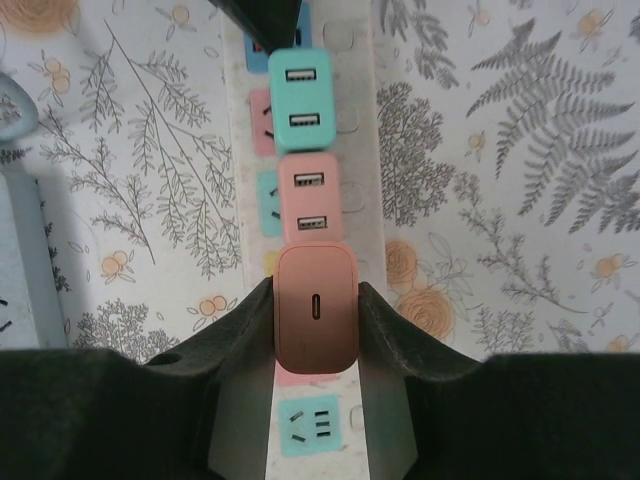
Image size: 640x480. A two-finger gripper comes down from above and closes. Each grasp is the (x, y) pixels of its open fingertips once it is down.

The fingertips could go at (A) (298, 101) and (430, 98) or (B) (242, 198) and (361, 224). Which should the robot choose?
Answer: B

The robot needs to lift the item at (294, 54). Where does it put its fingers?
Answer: [[253, 155], [352, 149]]

